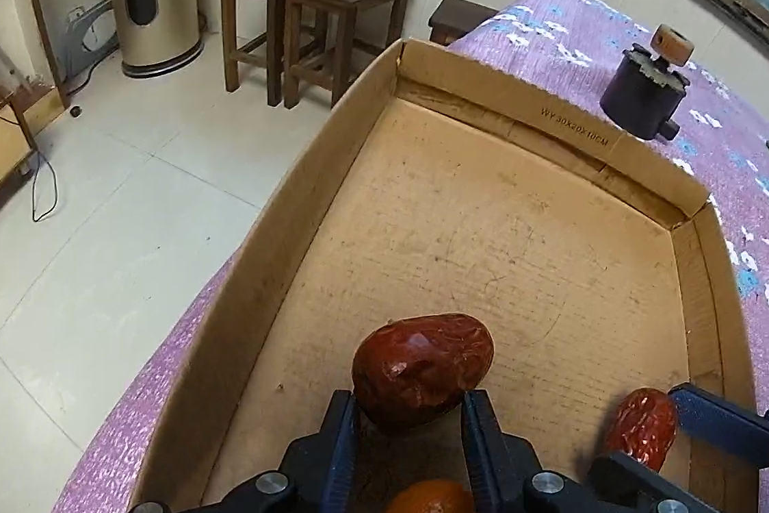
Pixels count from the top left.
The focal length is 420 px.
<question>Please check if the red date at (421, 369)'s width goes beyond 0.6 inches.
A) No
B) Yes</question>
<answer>B</answer>
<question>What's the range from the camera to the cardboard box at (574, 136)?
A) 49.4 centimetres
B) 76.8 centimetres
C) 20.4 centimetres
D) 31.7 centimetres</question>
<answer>C</answer>
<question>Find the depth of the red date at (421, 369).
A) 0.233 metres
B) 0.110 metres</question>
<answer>B</answer>
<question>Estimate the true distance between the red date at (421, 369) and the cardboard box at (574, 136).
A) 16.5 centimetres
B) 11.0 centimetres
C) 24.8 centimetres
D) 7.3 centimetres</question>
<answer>A</answer>
